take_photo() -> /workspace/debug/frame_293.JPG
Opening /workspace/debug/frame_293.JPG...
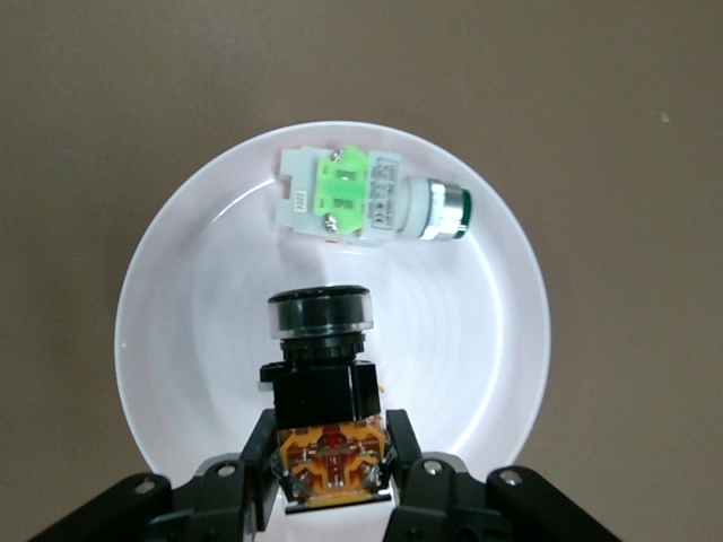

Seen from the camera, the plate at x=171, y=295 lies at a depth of 18 cm.
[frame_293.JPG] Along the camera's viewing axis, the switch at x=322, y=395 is 13 cm out.
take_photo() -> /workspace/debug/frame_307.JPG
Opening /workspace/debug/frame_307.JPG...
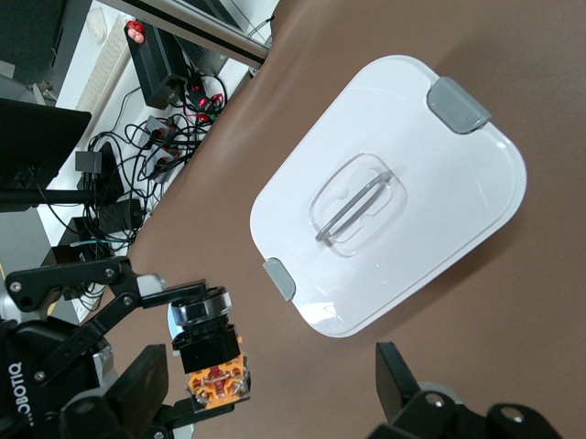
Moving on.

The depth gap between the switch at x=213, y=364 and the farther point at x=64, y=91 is 105 cm.
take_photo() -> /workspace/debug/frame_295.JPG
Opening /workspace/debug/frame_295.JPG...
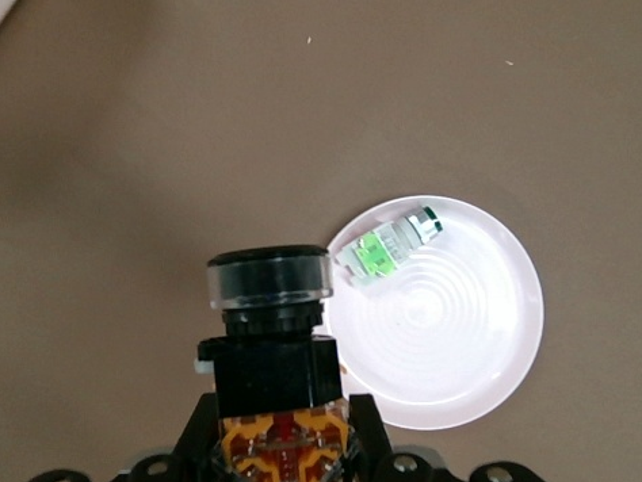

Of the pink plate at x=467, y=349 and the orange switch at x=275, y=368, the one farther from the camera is the pink plate.
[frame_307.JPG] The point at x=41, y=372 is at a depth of 17 cm.
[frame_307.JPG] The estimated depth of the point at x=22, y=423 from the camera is 10 cm.
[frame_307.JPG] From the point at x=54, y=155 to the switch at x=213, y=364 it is 96 cm.
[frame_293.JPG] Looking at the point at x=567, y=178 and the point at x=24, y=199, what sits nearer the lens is the point at x=24, y=199.
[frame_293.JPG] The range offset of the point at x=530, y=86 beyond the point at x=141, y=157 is 4 cm.
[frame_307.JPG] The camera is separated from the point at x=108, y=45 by 101 cm.
